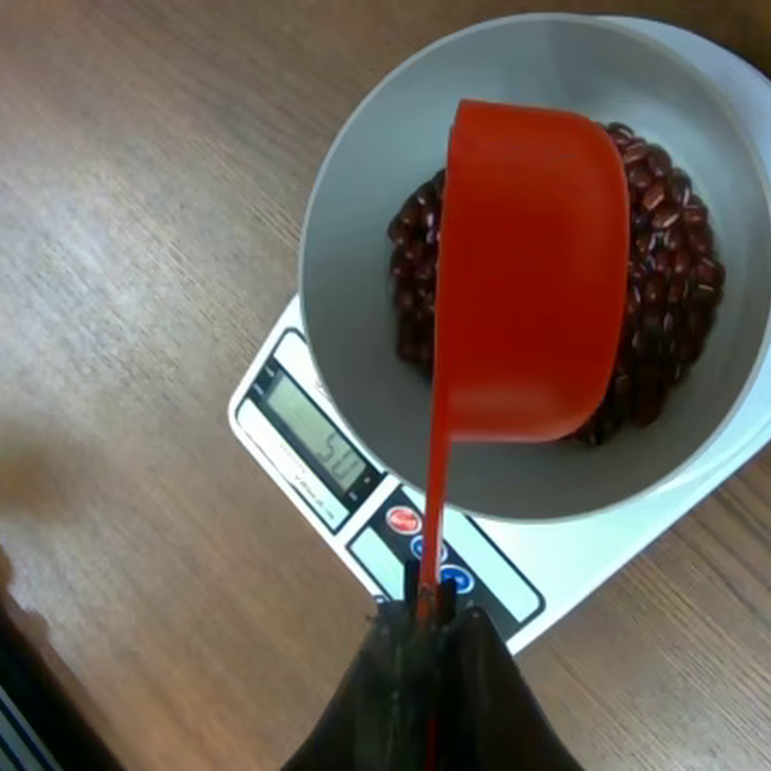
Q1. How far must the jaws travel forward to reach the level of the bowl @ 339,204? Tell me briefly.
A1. Along the gripper's pointing direction, the bowl @ 339,204 lies ahead of the fingertips by 12.1cm.

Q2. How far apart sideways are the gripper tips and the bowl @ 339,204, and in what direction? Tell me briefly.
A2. Relative to the jaws, the side-to-side position of the bowl @ 339,204 is 3.0cm to the left.

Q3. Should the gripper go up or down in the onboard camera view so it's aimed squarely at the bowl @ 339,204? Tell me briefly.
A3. In this camera frame, the fingers aim at the bowl @ 339,204 once they move up.

